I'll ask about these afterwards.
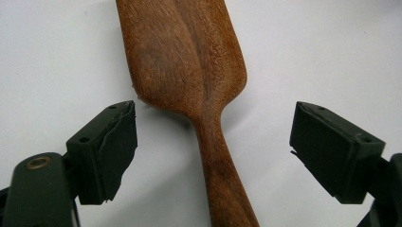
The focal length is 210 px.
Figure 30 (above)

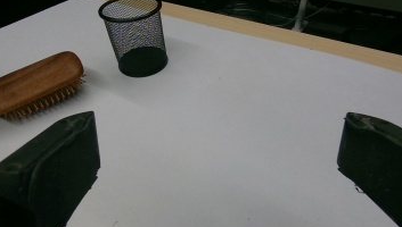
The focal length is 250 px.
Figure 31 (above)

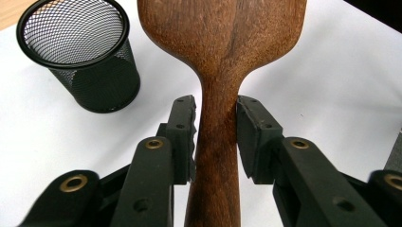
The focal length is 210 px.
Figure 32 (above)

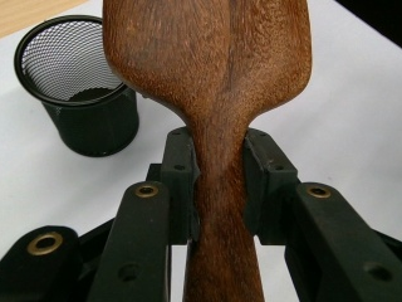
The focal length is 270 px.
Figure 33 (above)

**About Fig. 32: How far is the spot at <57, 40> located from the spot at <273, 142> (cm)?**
23.5 cm

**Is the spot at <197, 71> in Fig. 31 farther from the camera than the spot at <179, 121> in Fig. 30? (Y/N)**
Y

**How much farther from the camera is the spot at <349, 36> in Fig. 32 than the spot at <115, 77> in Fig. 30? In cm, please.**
19.3 cm

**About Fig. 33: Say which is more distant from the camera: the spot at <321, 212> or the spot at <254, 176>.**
the spot at <254, 176>

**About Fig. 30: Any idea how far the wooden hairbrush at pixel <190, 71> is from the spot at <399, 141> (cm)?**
21.0 cm

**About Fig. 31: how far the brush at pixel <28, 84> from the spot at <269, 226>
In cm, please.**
33.7 cm

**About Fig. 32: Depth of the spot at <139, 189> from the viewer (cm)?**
5.4 cm

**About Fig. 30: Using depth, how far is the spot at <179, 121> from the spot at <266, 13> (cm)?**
16.5 cm

